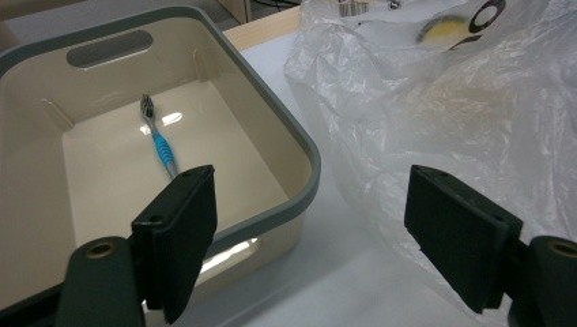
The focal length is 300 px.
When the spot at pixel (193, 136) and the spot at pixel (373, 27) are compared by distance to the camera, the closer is the spot at pixel (193, 136).
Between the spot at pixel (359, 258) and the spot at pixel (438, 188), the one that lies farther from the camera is the spot at pixel (359, 258).
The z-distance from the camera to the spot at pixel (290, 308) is 8 inches.
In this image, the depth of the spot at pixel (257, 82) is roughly 9 inches.
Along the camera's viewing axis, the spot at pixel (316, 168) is 7 inches out.
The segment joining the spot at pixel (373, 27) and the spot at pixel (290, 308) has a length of 13 inches.
